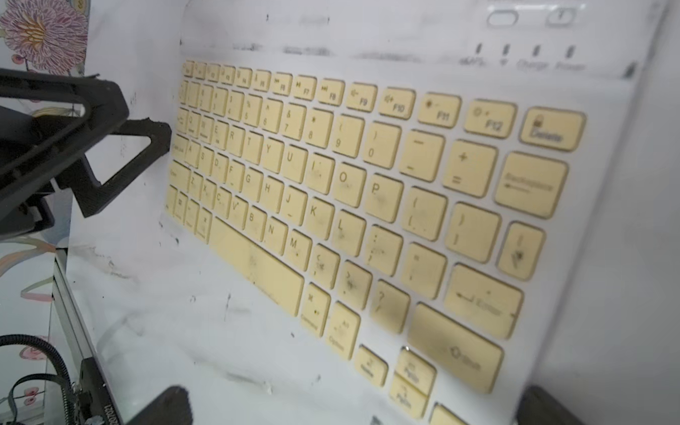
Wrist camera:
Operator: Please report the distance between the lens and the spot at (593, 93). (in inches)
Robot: 3.3 inches.
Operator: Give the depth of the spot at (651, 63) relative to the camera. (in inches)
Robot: 3.1 inches.
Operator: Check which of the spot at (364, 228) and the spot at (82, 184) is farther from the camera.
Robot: The spot at (82, 184).
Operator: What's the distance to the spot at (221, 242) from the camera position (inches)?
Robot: 8.0 inches.
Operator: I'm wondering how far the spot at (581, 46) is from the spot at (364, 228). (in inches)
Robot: 3.3 inches.
